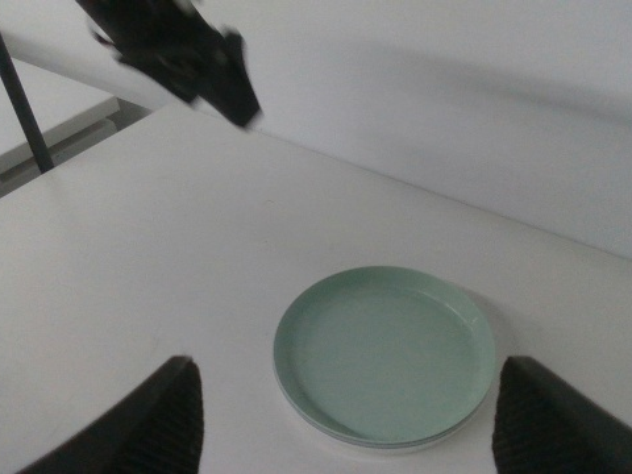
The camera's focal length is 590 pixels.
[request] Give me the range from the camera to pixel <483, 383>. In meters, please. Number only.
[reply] 0.48
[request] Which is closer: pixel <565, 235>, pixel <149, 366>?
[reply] pixel <149, 366>
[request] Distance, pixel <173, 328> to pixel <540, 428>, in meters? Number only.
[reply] 0.50
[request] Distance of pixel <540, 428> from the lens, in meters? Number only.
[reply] 0.10
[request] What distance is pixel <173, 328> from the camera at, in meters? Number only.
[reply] 0.56
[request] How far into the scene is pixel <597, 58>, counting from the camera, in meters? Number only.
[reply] 0.52
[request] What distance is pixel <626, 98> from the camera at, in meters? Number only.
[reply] 0.52
